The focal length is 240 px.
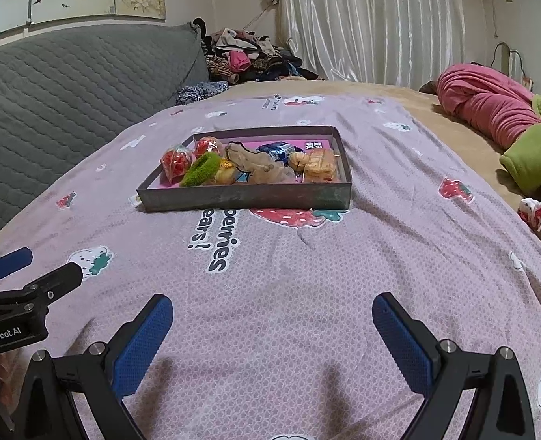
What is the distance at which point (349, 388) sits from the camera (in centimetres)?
12.0

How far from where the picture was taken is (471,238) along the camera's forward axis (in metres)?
0.204

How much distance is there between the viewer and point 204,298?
0.619 feet

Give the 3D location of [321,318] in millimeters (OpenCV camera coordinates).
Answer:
(37, 72, 164)

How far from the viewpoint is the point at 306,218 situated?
280 mm

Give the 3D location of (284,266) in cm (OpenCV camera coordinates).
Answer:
(1.3, 4.1, 21.3)

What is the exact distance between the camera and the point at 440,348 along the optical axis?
0.196ft

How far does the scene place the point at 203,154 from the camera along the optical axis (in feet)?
1.168

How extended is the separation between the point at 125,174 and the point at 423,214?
53.1 cm

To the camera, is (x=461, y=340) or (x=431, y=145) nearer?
(x=461, y=340)

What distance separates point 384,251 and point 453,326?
98 millimetres

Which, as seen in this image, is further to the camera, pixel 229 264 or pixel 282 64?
pixel 282 64

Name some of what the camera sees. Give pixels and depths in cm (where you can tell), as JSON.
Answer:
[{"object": "brown plush toy", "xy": [260, 164], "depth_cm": 28.8}, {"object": "shallow grey box", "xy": [236, 197], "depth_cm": 30.5}, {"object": "blue packet", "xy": [276, 149]}, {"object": "green fuzzy ring", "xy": [201, 169]}]

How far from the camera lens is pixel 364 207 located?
27.8 centimetres

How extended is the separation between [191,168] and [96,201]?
0.649ft

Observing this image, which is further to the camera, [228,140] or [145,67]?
[145,67]

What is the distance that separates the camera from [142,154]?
51.1cm

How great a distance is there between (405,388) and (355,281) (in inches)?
3.88
